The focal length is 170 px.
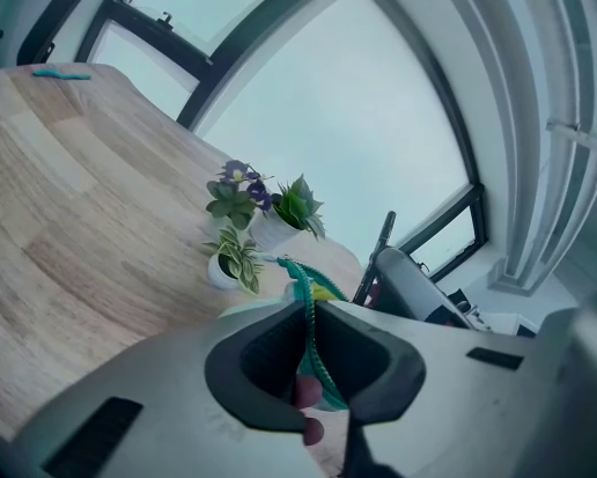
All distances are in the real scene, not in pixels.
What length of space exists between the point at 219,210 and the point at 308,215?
0.650 feet

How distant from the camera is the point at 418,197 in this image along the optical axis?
1087mm

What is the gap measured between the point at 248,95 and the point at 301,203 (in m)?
0.725

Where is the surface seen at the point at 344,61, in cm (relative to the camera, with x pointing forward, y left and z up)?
(56.2, -21.0, 82.7)

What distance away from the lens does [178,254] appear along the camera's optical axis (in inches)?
9.56

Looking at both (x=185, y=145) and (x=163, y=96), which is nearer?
(x=185, y=145)

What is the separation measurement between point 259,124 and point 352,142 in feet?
1.648

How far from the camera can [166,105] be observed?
58.1cm

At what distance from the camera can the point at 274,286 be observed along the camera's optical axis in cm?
35.2

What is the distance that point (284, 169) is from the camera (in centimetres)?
92.2

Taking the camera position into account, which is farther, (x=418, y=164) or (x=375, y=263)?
(x=418, y=164)

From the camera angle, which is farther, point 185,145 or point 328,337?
point 185,145

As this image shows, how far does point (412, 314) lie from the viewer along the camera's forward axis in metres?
0.106

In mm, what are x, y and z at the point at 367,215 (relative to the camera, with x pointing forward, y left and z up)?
(1167, -485, 158)

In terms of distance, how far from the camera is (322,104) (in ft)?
2.309

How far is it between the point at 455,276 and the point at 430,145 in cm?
157.2

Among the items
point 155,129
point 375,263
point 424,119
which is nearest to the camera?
point 375,263

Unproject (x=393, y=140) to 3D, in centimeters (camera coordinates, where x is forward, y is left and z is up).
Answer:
(82.4, -54.9, 55.6)

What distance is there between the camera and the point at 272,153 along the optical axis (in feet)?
2.815

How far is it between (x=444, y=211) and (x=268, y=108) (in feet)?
4.761

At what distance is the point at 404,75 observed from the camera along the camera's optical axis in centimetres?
58.1

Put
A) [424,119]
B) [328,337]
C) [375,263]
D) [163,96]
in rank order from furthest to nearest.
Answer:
1. [424,119]
2. [163,96]
3. [375,263]
4. [328,337]

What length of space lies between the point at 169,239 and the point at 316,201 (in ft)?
1.020
